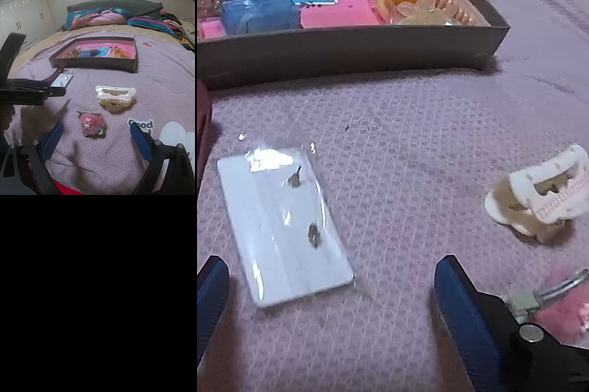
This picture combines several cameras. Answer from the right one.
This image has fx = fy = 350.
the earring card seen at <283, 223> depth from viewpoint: 13.0 cm.
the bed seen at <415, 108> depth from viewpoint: 19.3 cm.
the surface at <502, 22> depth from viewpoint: 22.2 cm.
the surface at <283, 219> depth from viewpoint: 13.0 cm.
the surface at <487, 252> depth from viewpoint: 16.6 cm.
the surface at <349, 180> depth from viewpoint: 15.7 cm.
